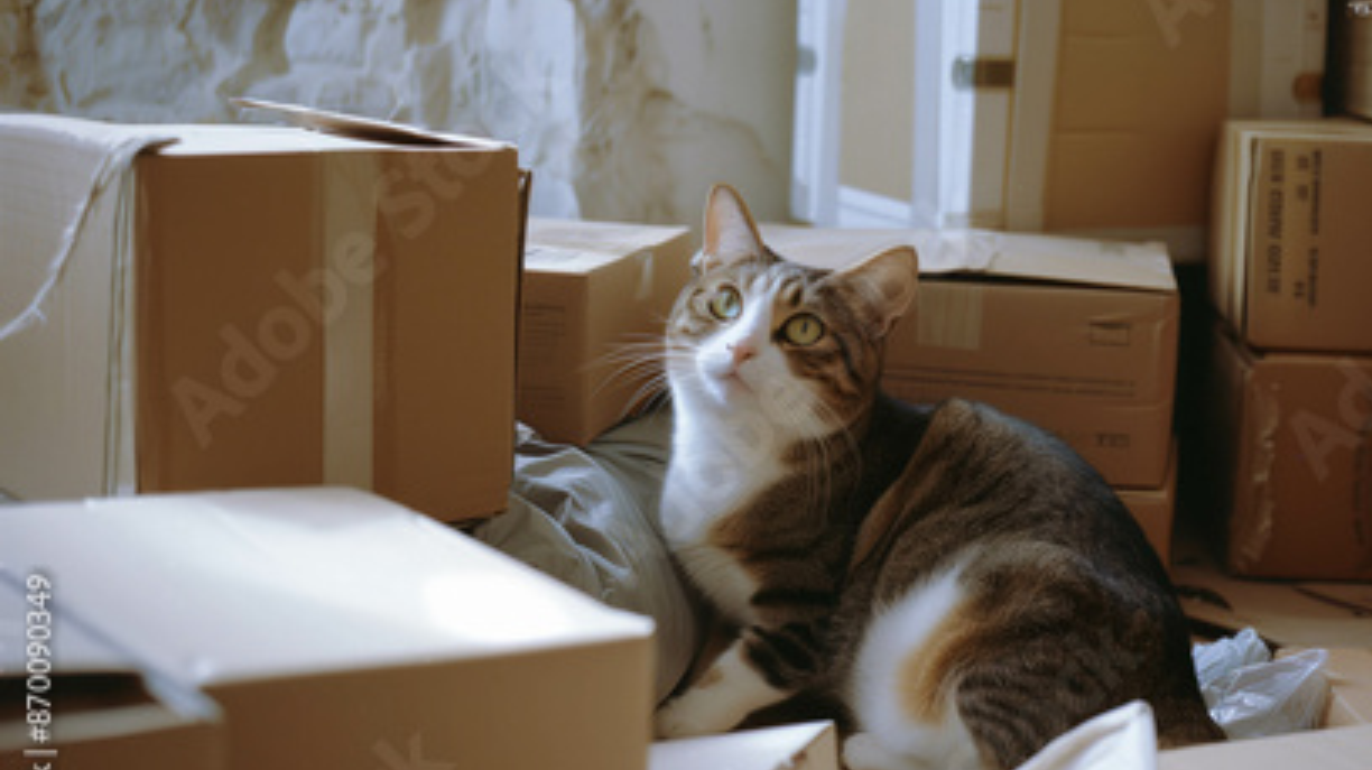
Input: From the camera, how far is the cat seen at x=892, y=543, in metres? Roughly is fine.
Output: about 1.88 metres
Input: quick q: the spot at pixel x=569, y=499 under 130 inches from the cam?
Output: yes
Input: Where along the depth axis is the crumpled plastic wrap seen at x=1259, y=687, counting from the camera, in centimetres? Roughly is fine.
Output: about 187 centimetres
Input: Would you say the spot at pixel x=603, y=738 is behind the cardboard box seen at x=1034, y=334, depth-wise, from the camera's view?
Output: no
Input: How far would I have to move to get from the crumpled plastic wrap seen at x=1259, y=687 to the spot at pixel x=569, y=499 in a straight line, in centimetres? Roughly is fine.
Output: about 53 centimetres
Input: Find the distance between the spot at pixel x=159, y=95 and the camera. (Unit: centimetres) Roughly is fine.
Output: about 236 centimetres
